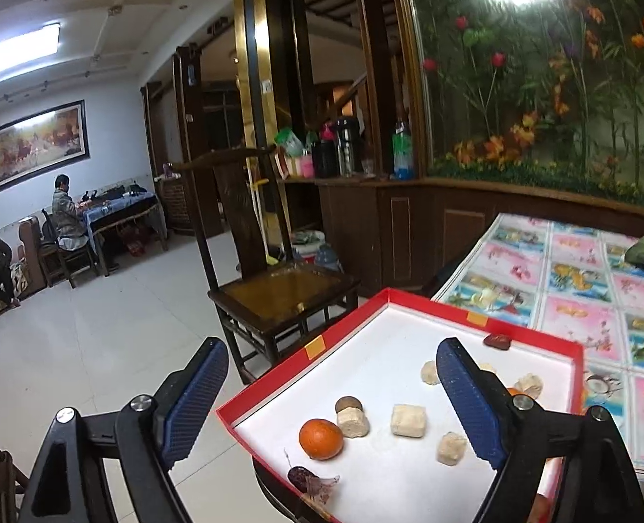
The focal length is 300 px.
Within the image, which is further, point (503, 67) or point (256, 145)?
point (256, 145)

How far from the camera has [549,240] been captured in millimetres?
548

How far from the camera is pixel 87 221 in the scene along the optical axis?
8.484ft

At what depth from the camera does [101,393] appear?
1202mm

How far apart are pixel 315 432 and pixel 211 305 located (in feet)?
6.511

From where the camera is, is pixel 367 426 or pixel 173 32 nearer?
pixel 367 426

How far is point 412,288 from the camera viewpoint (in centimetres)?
176.2

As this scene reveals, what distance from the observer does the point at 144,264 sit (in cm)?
301.3

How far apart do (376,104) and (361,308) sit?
1514 mm

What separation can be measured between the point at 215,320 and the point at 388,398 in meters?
1.757

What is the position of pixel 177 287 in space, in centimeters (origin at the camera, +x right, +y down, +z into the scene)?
(-124.1, 22.1, 237.5)

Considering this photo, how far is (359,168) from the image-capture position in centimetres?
187.9

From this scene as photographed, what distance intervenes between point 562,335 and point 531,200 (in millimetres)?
1150

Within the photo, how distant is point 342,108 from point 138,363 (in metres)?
2.135

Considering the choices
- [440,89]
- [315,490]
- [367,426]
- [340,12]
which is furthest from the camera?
[340,12]

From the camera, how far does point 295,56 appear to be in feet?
6.321

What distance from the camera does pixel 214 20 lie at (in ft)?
7.397

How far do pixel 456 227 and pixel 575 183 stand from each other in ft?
2.272

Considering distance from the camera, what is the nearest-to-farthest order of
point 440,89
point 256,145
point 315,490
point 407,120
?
point 315,490, point 440,89, point 407,120, point 256,145

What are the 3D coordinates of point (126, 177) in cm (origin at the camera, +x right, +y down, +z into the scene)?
(-321.6, -136.7, 406.9)

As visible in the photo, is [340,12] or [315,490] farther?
[340,12]

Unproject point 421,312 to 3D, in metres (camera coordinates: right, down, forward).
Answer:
(0.124, 0.063, 0.359)

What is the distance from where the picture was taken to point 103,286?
256.6 centimetres
